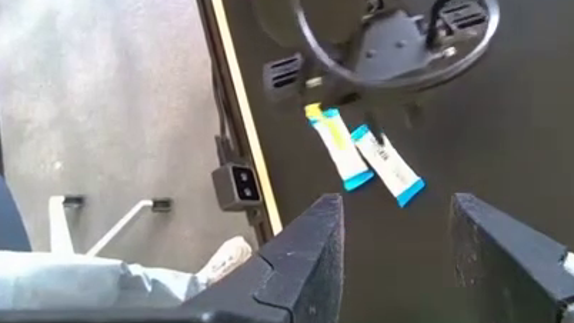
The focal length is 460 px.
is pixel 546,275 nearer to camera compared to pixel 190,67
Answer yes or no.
Yes.
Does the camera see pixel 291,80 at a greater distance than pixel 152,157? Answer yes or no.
No.
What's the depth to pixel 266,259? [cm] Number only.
7.3
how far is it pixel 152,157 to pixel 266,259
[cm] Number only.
170.1
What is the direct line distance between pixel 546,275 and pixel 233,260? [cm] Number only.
141.4
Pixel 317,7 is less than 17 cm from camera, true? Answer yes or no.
No.
